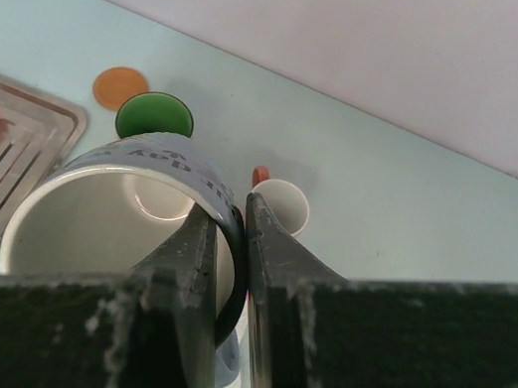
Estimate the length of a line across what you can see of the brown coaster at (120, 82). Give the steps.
True size ≈ 8.8 cm
Opposite edges: (97, 99), (140, 72)
Size in pixels = √((140 − 97)² + (99 − 72)²) = 51 px
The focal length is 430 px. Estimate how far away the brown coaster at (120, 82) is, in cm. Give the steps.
Distance = focal length × true size ÷ size in pixels = 430 × 8.8 ÷ 51 = 74.2 cm
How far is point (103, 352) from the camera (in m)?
0.03
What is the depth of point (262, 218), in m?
0.12
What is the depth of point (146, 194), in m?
0.17
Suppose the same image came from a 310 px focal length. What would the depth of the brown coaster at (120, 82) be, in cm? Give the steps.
Distance = focal length × true size ÷ size in pixels = 310 × 8.8 ÷ 51 = 53.5 cm
